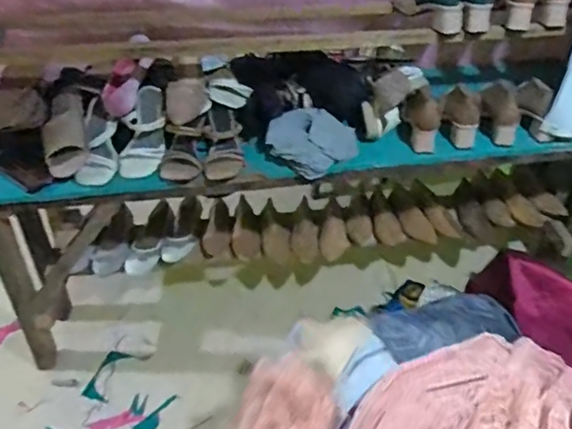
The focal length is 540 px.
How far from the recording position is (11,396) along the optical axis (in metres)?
1.529

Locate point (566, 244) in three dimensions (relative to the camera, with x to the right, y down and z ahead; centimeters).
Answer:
(88.7, 9.7, 162.6)

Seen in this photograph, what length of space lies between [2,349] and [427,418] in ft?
4.481

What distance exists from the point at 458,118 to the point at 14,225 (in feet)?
3.490

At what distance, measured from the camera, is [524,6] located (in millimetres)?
1118

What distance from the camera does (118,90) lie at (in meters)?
1.202

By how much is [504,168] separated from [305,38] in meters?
0.883

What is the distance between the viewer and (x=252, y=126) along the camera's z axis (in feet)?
4.267

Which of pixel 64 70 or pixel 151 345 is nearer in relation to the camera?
pixel 64 70

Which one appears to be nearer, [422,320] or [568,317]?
[422,320]

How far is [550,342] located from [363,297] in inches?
26.80

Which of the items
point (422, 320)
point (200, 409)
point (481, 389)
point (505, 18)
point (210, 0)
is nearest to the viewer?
point (481, 389)

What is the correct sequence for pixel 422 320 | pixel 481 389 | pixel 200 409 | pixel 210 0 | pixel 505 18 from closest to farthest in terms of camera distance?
pixel 481 389
pixel 422 320
pixel 505 18
pixel 210 0
pixel 200 409

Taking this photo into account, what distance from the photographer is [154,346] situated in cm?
157.4

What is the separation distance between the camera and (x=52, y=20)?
1.199 metres

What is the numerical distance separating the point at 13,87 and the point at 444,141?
3.213 feet

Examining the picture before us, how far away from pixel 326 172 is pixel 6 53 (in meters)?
0.706

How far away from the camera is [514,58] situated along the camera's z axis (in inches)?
61.08

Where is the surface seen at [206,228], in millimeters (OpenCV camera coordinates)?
(-228, 40, 1600)

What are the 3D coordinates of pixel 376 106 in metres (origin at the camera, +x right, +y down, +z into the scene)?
(0.213, -0.255, 1.234)

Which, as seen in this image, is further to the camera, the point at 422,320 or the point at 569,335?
the point at 569,335

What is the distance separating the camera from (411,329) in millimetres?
924

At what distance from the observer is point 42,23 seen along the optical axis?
3.919ft
